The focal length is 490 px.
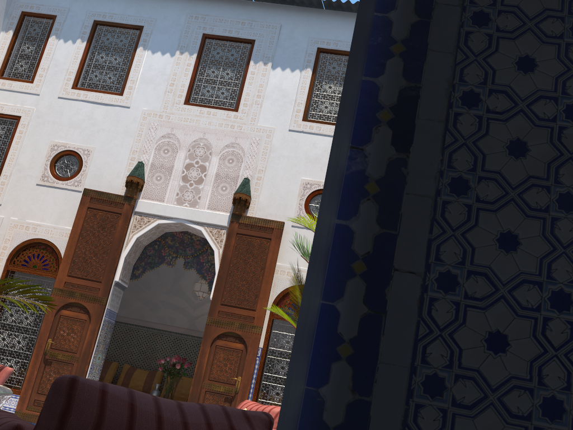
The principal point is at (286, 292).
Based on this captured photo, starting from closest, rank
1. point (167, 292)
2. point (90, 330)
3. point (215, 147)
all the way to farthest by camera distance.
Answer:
1. point (90, 330)
2. point (215, 147)
3. point (167, 292)

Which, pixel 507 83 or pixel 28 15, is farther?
pixel 28 15

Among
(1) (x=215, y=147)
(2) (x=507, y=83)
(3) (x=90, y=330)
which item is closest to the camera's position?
(2) (x=507, y=83)

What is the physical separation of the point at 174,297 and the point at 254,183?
286 centimetres

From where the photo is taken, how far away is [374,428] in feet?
0.84

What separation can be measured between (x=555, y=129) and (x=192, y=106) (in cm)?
584

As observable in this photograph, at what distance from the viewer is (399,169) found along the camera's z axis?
288mm

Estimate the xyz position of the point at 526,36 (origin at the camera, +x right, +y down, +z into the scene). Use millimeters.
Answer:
(148, -158, 303)

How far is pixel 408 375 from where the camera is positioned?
0.26 meters

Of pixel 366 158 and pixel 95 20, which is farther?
pixel 95 20

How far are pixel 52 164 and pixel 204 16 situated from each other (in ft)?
8.29

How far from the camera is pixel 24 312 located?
7.60 m

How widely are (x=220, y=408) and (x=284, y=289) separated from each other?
3.89m

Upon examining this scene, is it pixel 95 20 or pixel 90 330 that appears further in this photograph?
pixel 95 20

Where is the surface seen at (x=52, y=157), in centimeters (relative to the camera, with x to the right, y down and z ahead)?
(-267, -153, 558)

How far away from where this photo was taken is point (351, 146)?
294 millimetres

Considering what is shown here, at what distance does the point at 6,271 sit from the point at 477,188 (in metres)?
5.92

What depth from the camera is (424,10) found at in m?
0.31

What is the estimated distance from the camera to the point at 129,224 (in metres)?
5.31

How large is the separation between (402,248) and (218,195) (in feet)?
17.2

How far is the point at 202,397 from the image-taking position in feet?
15.7

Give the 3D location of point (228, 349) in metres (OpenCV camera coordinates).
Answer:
(-0.58, 0.56, 4.89)

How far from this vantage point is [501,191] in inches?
11.1
